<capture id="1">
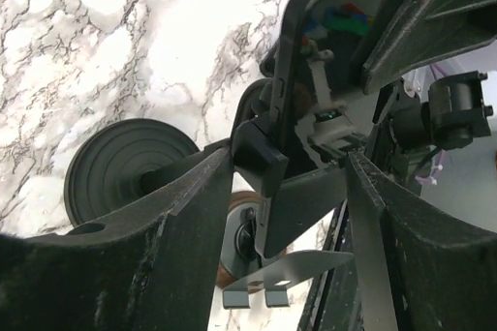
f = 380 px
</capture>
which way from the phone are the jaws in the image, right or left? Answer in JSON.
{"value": "left"}
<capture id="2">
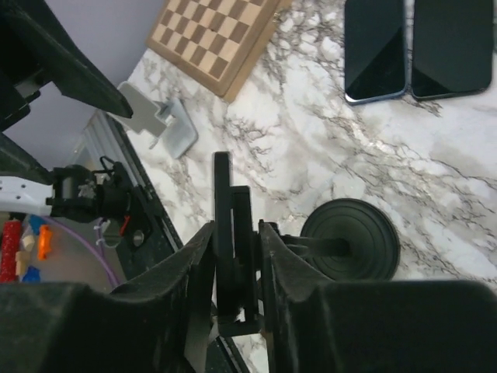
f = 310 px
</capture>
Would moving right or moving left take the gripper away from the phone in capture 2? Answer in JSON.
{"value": "left"}
